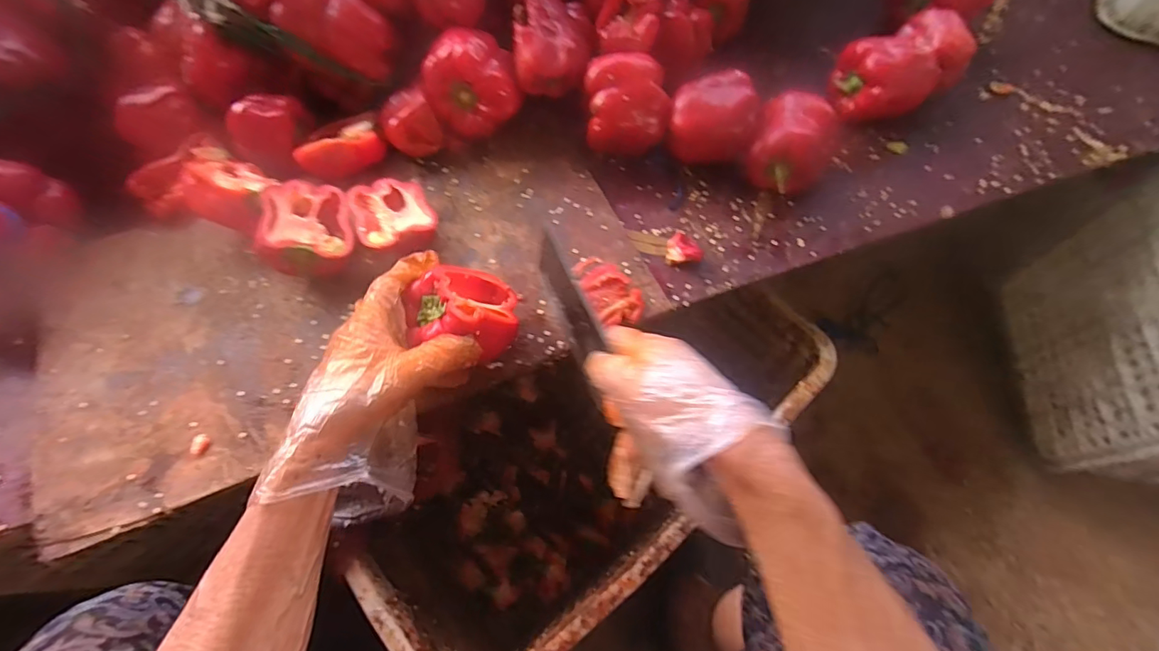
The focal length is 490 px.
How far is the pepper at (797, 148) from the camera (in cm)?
53.0
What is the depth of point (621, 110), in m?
0.494
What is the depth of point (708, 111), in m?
0.494
